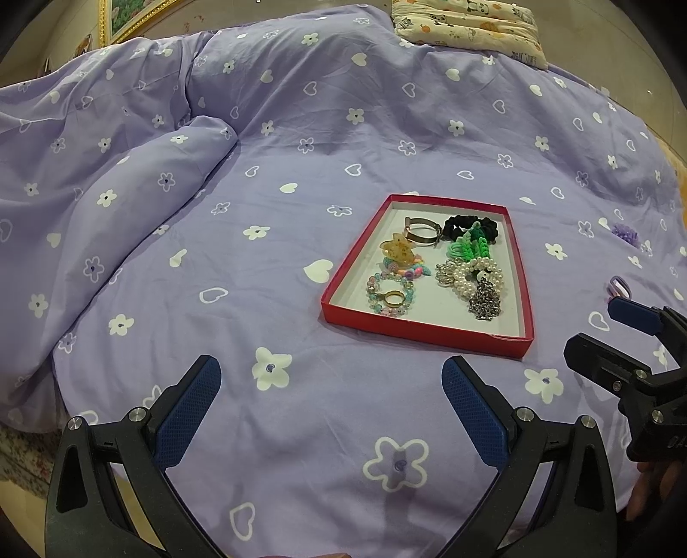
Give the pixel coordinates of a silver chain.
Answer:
(485,299)

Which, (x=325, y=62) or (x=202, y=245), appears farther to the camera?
(x=325, y=62)

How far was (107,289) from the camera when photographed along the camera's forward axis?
33.0 cm

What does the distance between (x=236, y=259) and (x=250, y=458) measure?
0.891 feet

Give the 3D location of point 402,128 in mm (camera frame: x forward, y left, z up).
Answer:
(520, -163, 354)

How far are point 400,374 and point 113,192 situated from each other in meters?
0.568

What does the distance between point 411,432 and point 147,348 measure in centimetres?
28.8

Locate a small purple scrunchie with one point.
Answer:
(624, 234)

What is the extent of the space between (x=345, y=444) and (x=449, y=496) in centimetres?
8.3

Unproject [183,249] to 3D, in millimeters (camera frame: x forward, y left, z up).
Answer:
(397, 251, 55)

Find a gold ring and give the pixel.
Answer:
(393, 296)

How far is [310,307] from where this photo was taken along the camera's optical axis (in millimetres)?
287

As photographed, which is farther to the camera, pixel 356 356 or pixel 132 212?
pixel 132 212

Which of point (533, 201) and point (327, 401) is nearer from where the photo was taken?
point (327, 401)

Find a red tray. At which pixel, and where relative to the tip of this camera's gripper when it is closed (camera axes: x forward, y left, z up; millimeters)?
(423, 332), offset (92, -82, -9)

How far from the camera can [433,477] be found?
0.418ft

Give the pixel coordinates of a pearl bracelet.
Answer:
(472,270)

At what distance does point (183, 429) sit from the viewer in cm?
7.1

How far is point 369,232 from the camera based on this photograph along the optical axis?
37.3 centimetres

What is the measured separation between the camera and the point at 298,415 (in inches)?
7.51

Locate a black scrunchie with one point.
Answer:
[467,225]

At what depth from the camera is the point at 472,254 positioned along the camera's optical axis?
30.1cm

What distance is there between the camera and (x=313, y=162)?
55.8 cm
